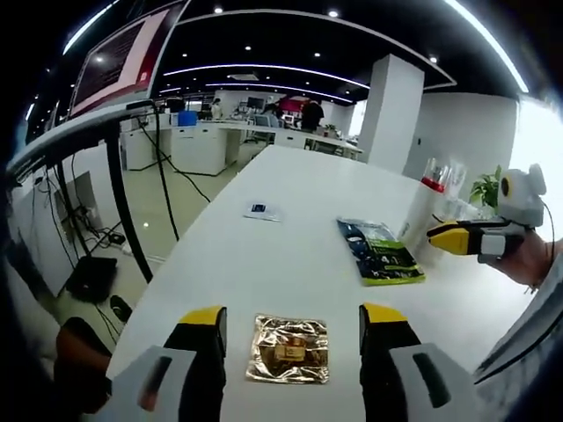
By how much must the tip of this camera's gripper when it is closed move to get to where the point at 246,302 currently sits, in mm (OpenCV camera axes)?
(-38, 25, 36)

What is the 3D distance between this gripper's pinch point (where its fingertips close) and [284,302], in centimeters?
5.2

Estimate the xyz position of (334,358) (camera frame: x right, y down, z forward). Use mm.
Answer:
(38, 114, 123)

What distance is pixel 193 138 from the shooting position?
2.110m

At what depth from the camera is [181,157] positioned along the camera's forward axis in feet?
7.339

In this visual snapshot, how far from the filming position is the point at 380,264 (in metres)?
0.235

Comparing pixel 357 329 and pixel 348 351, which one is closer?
pixel 348 351

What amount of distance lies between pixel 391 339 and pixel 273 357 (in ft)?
0.311

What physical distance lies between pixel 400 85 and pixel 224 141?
276.6 cm

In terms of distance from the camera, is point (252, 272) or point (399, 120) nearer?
point (252, 272)

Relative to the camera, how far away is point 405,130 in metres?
2.129

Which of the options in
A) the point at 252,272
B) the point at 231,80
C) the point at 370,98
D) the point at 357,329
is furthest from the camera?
the point at 231,80

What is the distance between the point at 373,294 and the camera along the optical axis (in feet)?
0.627

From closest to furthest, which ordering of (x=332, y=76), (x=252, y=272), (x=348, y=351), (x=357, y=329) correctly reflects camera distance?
(x=348, y=351)
(x=357, y=329)
(x=252, y=272)
(x=332, y=76)

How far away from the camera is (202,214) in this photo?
0.895 feet

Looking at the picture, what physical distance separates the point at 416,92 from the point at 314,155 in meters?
2.635

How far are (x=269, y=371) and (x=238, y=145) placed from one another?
3.244 meters

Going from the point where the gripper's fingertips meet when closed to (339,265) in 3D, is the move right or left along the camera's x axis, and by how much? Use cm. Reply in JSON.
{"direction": "right", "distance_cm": 6.6}

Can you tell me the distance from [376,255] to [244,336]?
0.693 feet

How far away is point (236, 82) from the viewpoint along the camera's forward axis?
13.272ft

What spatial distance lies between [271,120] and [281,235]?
3.116 metres

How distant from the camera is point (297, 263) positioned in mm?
220

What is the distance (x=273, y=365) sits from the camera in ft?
0.368

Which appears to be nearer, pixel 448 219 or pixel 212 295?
pixel 212 295

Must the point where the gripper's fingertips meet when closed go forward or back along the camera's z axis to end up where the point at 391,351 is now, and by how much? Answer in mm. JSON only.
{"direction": "back", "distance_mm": 66}

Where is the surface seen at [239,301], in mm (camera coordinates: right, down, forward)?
(-47, 74, 160)

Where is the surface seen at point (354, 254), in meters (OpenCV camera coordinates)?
(0.090, 0.045, 0.248)
